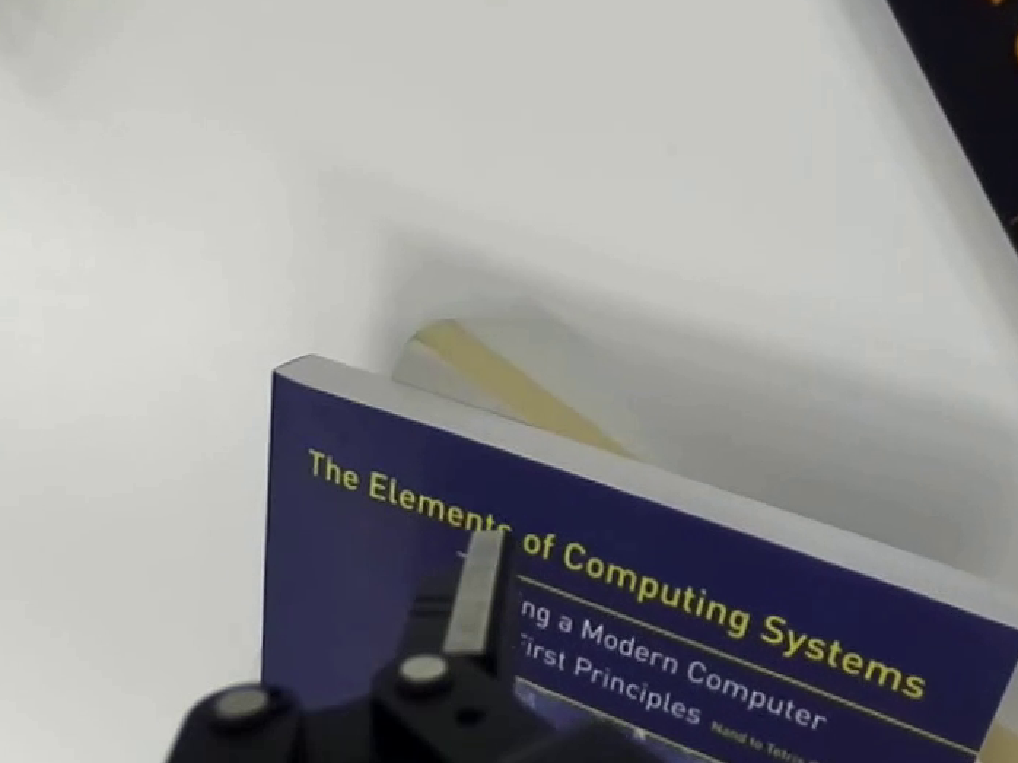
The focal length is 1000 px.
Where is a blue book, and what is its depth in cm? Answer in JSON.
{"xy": [786, 649], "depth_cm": 24.1}
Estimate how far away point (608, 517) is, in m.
0.248
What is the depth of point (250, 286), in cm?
32.0
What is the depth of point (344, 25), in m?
0.279
